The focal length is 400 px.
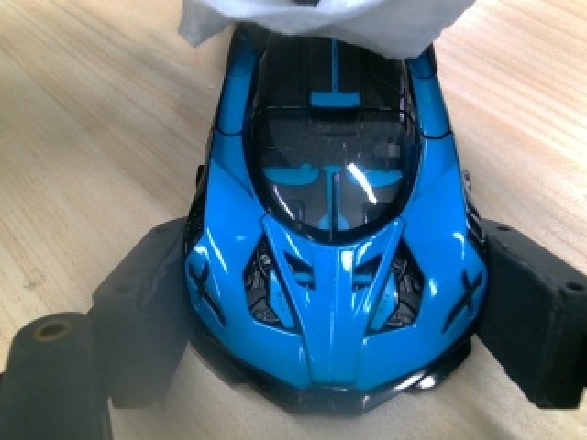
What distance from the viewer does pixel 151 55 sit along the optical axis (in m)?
0.156

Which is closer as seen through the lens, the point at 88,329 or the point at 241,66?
the point at 88,329

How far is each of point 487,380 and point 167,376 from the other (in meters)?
0.073

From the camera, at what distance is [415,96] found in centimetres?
8.7

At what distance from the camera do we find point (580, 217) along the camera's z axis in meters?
0.117

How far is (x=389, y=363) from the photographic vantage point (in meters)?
0.080

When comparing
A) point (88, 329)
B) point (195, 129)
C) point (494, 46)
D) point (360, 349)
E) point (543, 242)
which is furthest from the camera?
point (494, 46)

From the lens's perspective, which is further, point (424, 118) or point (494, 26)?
point (494, 26)

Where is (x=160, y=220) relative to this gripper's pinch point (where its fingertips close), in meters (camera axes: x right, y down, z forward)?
(-0.047, -0.006, 0.005)

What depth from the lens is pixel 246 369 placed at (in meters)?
0.082

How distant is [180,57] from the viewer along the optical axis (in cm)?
15.5

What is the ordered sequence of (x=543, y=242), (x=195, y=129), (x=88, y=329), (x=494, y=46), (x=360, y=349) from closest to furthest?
(x=88, y=329) < (x=360, y=349) < (x=543, y=242) < (x=195, y=129) < (x=494, y=46)

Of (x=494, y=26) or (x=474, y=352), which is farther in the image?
(x=494, y=26)

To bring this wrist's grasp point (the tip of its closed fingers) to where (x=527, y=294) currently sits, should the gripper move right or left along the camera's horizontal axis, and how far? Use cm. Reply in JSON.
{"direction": "right", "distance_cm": 3.1}

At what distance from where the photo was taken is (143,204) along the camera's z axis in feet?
0.396

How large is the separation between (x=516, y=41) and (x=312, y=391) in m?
0.157

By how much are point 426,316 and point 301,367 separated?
0.087ft

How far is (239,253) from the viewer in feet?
0.248

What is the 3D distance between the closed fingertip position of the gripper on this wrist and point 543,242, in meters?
0.063

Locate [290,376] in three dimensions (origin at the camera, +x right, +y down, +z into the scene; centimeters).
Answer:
(-0.1, 3.1, 7.9)

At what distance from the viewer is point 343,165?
0.263 ft

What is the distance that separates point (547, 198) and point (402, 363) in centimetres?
7.7

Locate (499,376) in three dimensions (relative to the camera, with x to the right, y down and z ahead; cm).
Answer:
(4.9, 3.8, 9.5)

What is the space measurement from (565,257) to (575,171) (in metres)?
0.033

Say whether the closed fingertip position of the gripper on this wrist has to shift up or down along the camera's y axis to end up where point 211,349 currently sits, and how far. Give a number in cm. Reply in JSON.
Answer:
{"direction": "down", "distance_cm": 1.8}

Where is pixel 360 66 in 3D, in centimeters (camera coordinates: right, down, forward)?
(1.4, -3.3, 8.6)

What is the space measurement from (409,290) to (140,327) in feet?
0.155
